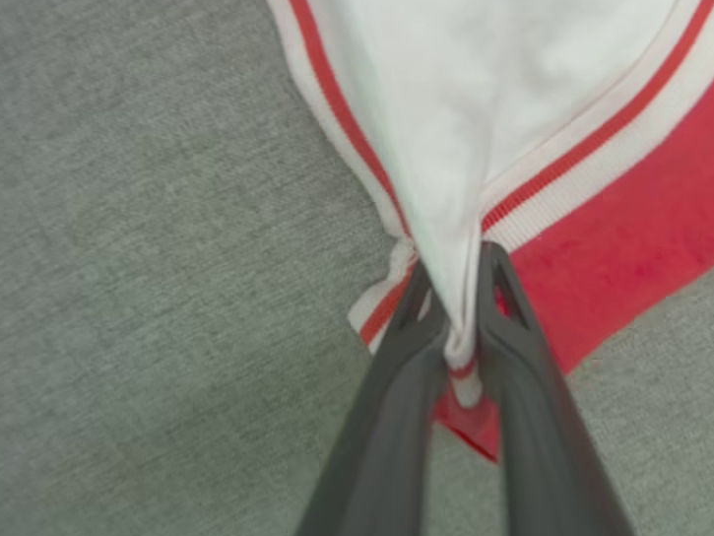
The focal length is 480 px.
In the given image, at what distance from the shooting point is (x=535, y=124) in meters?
0.100

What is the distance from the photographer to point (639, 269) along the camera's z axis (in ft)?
0.356

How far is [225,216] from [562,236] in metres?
0.078

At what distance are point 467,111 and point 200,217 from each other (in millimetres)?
63

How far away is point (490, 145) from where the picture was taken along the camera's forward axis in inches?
3.96

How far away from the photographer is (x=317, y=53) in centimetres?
10.3

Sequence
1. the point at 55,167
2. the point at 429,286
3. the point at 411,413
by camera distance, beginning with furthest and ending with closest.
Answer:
the point at 55,167 > the point at 429,286 > the point at 411,413

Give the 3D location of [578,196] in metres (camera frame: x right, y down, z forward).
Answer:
(0.051, -0.016, 0.104)

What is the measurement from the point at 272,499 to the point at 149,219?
74 millimetres

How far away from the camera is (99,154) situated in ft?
0.371

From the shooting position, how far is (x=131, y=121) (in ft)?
0.365

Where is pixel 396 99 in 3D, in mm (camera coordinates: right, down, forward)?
(8, -34, 95)

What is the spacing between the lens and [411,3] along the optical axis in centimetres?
9.2

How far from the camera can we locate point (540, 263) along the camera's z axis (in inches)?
4.26

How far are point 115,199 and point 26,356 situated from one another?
0.139 feet

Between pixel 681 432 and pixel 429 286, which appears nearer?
pixel 429 286

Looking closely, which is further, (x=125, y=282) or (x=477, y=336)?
(x=125, y=282)

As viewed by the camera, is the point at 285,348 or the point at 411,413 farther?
the point at 285,348

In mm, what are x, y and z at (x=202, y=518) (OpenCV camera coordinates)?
(-37, 61, 130)

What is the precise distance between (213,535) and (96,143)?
98 millimetres

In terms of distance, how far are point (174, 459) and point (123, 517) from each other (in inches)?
0.80

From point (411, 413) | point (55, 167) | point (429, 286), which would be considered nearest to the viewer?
point (411, 413)

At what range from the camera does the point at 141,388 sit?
0.123 m
